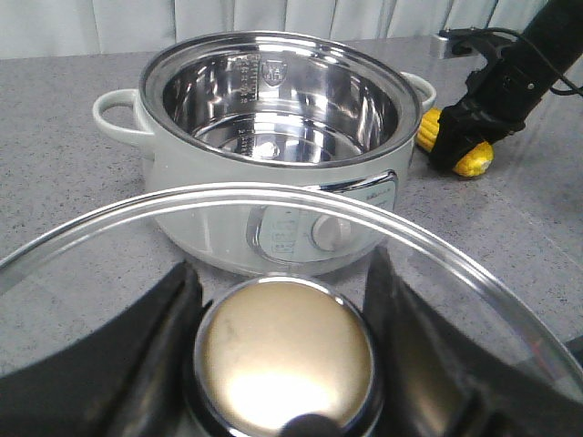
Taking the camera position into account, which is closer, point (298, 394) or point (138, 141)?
point (298, 394)

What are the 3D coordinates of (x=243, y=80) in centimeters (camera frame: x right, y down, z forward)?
(-5.1, -12.4, 47.0)

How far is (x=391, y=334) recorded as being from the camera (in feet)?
0.32

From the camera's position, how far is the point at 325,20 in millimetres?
812

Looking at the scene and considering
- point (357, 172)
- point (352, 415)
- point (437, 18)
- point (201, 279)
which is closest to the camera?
point (352, 415)

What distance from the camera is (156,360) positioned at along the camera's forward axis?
82mm

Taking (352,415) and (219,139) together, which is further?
(219,139)

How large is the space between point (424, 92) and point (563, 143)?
12.58 inches

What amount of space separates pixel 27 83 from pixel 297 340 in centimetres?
64.6

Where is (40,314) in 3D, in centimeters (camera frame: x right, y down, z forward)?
(-19.2, 8.9, 34.3)

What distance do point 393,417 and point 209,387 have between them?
0.118 ft

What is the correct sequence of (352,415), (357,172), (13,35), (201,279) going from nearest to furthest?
(352,415) < (357,172) < (201,279) < (13,35)

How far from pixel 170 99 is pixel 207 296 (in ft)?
0.56

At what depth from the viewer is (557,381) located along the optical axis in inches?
5.51

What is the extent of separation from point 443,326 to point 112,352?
0.06 meters

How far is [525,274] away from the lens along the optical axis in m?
0.43

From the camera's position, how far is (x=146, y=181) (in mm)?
384

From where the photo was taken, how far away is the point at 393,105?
0.39 metres

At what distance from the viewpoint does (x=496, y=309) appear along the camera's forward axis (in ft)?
0.53

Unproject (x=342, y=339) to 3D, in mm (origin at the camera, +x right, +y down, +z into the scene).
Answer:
(11, 31, 97)

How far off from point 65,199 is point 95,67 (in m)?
0.30

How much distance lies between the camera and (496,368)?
0.07 metres

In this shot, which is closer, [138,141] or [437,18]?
[138,141]
